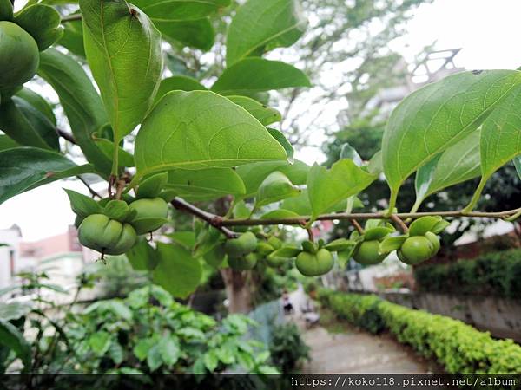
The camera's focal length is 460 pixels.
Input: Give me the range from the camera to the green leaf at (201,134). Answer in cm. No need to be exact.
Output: Roughly 27 cm.
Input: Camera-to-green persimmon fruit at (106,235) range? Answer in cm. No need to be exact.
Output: 29 cm, roughly.
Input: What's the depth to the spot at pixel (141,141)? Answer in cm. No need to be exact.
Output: About 29 cm.
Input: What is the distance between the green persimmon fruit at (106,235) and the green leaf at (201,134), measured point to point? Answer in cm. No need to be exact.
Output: Around 9 cm, point to point.
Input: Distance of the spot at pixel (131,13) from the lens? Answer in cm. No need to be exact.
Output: About 23 cm.
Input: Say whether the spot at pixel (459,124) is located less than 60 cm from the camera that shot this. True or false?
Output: true
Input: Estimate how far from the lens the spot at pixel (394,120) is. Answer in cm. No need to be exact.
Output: Maybe 33 cm.
